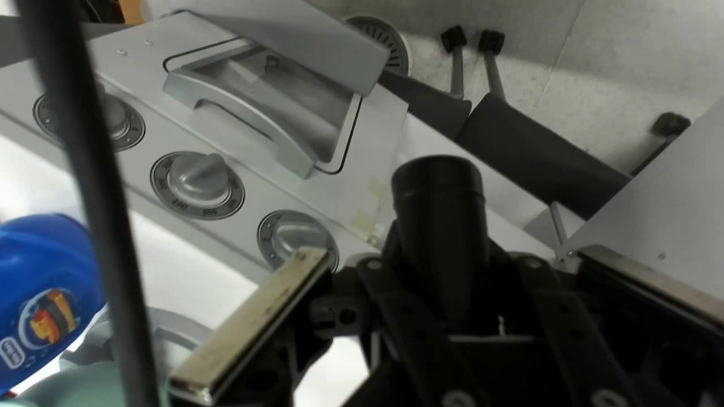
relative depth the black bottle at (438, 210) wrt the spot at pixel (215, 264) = -9.2 cm
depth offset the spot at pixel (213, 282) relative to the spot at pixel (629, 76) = -74.0 cm
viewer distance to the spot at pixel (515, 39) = 98.3 cm
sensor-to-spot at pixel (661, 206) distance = 37.4 cm
